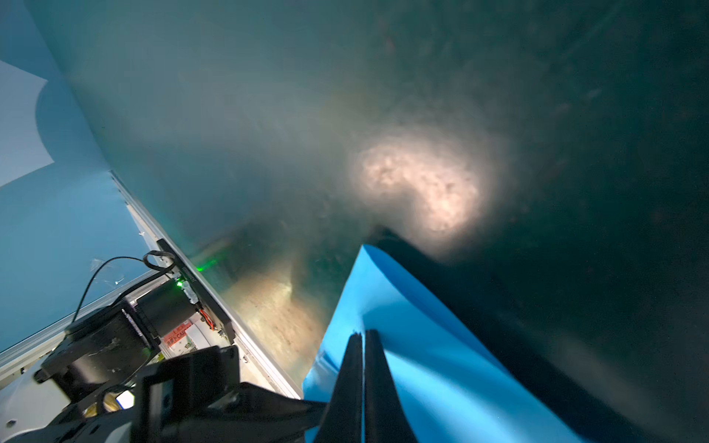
the blue paper at (441, 364) observed depth - 7.9 centimetres
viewer distance to the point at (106, 186) - 49.0 centimetres
camera-nearest of the point at (110, 164) and the point at (143, 20) - the point at (143, 20)
